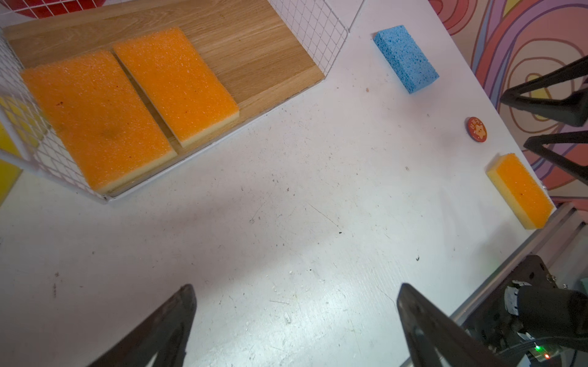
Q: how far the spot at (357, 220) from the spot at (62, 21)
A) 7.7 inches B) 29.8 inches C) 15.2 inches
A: C
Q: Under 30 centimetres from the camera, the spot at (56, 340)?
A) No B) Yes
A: B
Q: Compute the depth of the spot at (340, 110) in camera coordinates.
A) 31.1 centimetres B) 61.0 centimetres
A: A
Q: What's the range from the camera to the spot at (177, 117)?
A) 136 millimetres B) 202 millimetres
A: B
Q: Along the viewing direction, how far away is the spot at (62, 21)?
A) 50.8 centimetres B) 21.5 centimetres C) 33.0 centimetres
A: B
